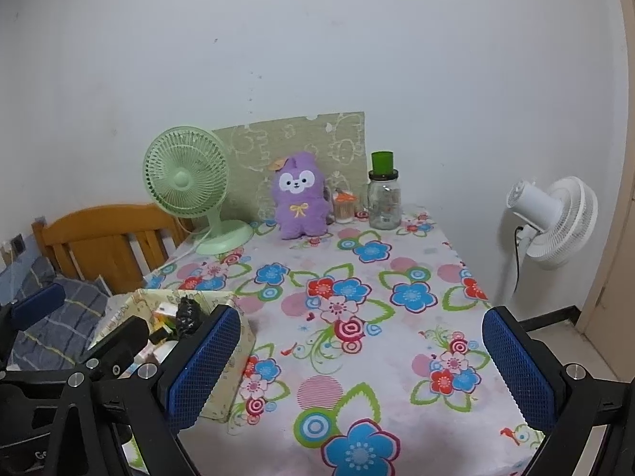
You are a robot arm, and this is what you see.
To make the purple plush's bounding box enclose the white fan at pixel column 559, row 215 as well, do you extend it on the right or left side?
Answer:
Right
Which way would you flick the purple plush, right or left from the camera's view, to widen its gap to the white fan at pixel column 559, row 215?
Answer:
Left
